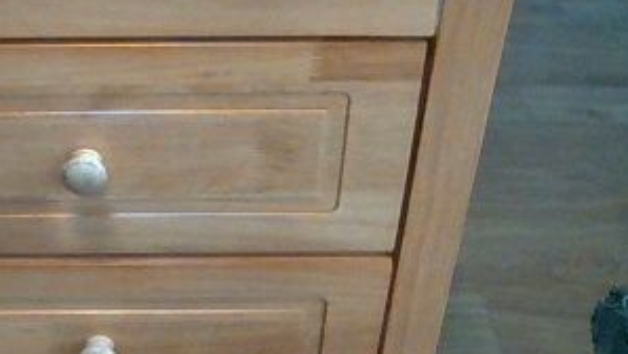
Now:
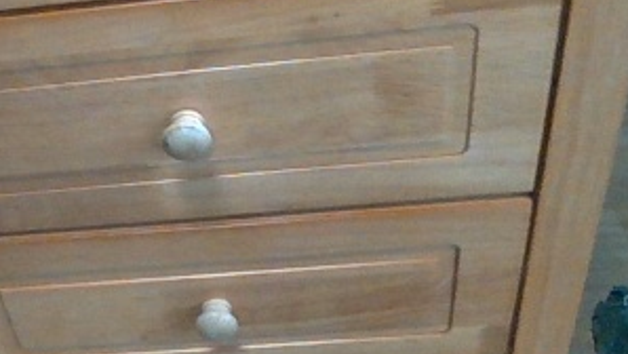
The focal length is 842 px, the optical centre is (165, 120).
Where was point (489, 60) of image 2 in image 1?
[359, 126]
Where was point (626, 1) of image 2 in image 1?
[475, 84]
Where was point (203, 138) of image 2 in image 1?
[99, 174]
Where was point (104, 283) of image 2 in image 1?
out of view
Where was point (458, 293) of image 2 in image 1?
[324, 346]
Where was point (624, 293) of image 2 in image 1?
on the gripper
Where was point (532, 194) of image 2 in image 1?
[392, 255]
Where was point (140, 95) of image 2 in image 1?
[45, 131]
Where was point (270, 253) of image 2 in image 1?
[154, 294]
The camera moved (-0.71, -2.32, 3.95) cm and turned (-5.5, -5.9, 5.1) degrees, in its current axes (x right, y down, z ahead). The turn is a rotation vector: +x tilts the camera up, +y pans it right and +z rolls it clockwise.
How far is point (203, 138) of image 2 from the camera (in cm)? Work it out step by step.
Match in image 1: (99, 174)
Lens distortion: small
Without the rotation = (99, 174) rotated by (5.5, 5.9, -5.1) degrees = (187, 95)
Parallax in y = 95 - 138 = -43 px
Pixels from centre = 95 - 120 = -25 px
Depth = (focal length · move down - pixels from centre · move ahead) / parallax = (842 · (-2.32) - (-25) · 3.95) / (-43) = (-1953.44 - (-98.75)) / (-43) = -1854.69 / (-43) = 43.1 cm
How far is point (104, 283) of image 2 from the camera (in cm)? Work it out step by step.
Match in image 1: out of view, so can't triangulate
Depth ≈ 52.7 cm
